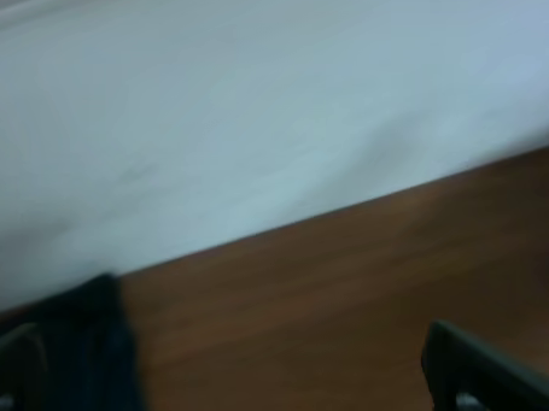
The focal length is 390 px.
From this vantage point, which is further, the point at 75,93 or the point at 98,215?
the point at 98,215

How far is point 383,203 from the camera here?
59.0 cm

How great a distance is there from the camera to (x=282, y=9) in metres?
0.368

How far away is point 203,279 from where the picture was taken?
0.547 metres

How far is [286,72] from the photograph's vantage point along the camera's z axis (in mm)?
416

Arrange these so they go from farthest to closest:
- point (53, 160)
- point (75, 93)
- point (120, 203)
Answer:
1. point (120, 203)
2. point (53, 160)
3. point (75, 93)

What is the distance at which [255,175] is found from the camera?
506mm

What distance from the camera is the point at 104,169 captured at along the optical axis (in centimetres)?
43.9

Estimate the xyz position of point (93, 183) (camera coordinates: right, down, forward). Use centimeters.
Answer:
(-21.6, -2.6, 44.9)

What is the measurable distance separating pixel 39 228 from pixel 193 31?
12.50 inches

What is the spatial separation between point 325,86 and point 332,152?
98 mm

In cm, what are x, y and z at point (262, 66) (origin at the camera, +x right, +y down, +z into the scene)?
(-1.3, -14.3, 40.4)

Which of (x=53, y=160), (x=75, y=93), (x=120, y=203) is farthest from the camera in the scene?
(x=120, y=203)

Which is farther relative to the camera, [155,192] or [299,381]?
[155,192]

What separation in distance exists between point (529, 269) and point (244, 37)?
0.421m

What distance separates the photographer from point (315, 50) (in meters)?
0.406

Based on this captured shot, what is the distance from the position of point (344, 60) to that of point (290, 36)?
70 millimetres

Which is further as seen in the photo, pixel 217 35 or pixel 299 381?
pixel 299 381

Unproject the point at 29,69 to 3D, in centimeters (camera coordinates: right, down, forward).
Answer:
(-22.7, -12.7, 34.1)

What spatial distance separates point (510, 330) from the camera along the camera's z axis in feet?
1.459

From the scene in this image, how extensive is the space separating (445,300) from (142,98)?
41.1 cm

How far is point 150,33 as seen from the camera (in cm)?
34.9

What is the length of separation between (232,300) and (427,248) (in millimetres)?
264
